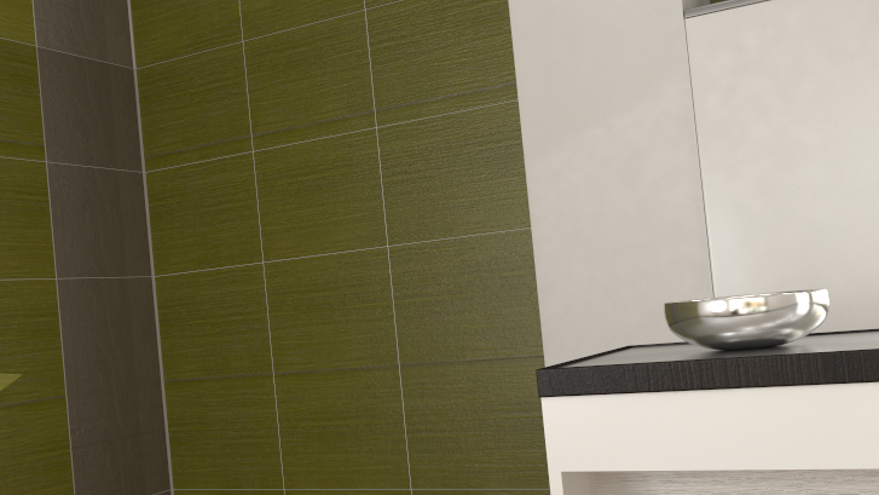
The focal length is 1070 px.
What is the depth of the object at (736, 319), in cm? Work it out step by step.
Endpoints: (669, 327), (827, 314)
Real span ≈ 31.9 cm
Span in the image = √((827 - 669)² + (327 - 314)²) = 159 px
Depth = focal length · real span / span in the image = 1070 · 31.9 / 159 = 214.7 cm
